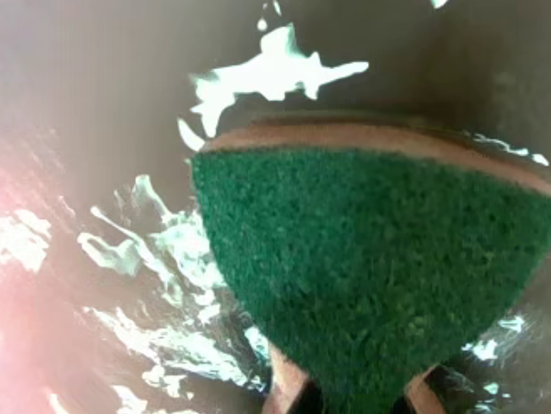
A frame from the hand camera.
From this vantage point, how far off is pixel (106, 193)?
11.1 centimetres
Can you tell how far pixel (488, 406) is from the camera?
10.9 centimetres
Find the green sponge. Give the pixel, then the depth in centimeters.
(374, 247), 7.4 centimetres
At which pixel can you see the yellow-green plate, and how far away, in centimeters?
This photo doesn't show any yellow-green plate.
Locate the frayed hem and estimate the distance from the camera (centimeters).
I don't see the frayed hem anywhere in the frame.
